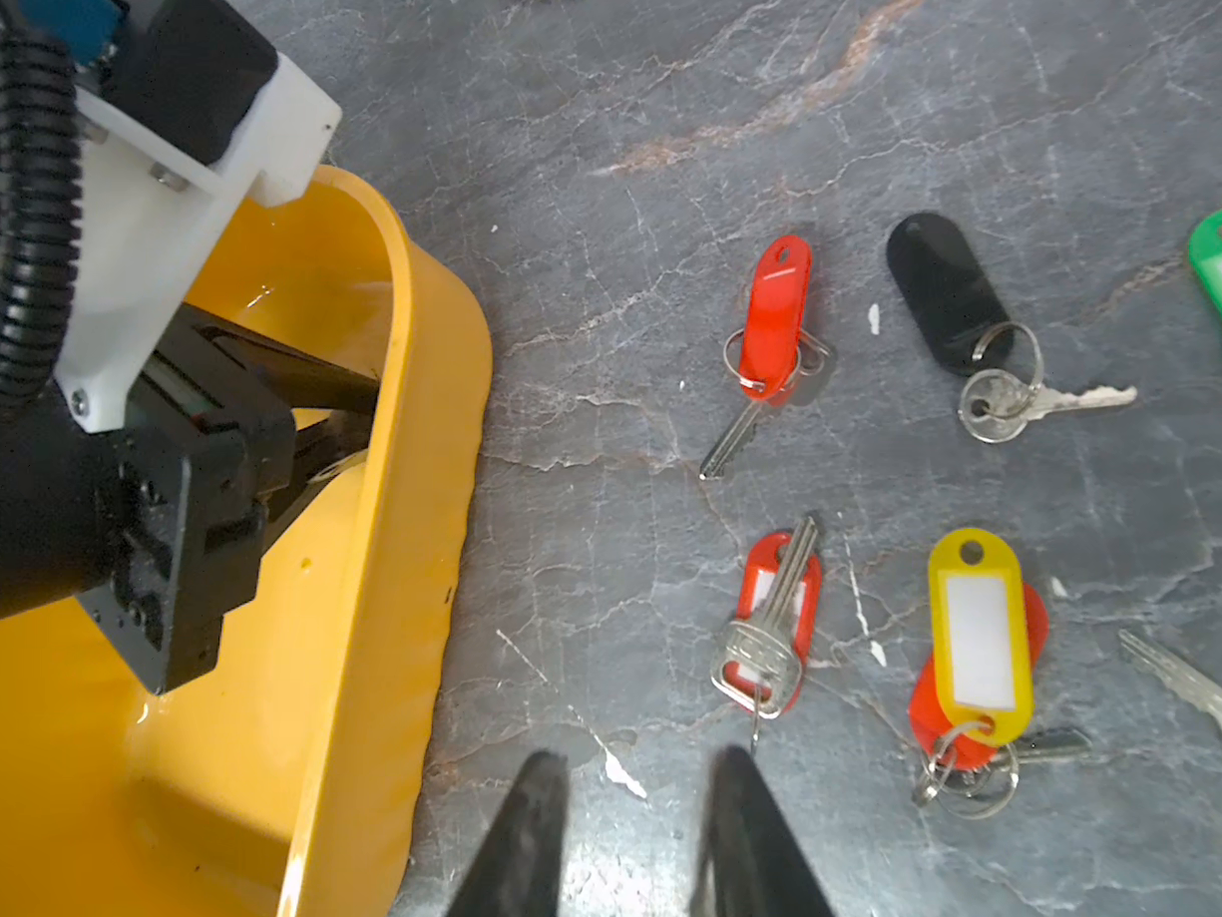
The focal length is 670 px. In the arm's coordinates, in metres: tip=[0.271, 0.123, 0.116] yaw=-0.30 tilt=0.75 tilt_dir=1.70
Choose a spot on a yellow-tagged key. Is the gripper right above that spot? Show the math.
Yellow-tagged key: at (986, 690)
Going straight down, the gripper lands at: (777, 648)
Offset right in the picture: about 0.053 m
Offset up in the picture: about -0.006 m
Picture right, in the arm's axes = (cos(yaw), sin(yaw)) = (cos(-0.30), sin(-0.30)) = (0.955, -0.296)
Picture up, in the arm's axes = (-sin(yaw), cos(yaw)) = (0.296, 0.955)
Move = offset right * picture right + offset up * picture up = 0.053 * (0.955, -0.296) + (-0.006) * (0.296, 0.955) = (0.049, -0.021) m
Goal = tip + move = (0.271, 0.123) + (0.049, -0.021) = (0.320, 0.102) m
Length of the move = sqrt(0.049^2 + (-0.021)^2) = 0.053 m
Lined up (within 0.02 m)? 0.053 >= 0.02, so no
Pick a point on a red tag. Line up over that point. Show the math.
Red tag: at (779, 291)
Going straight down, the gripper lands at: (777, 648)
Offset right in the picture: about 0.006 m
Offset up in the picture: about 0.097 m
Picture right, in the arm's axes = (cos(yaw), sin(yaw)) = (cos(-0.30), sin(-0.30)) = (0.955, -0.296)
Picture up, in the arm's axes = (-sin(yaw), cos(yaw)) = (0.296, 0.955)
Move = offset right * picture right + offset up * picture up = 0.006 * (0.955, -0.296) + 0.097 * (0.296, 0.955) = (0.034, 0.091) m
Goal = tip + move = (0.271, 0.123) + (0.034, 0.091) = (0.305, 0.214) m
Length of the move = sqrt(0.034^2 + 0.091^2) = 0.097 m
Lined up before moving (within 0.02 m)? 0.097 >= 0.02, so no
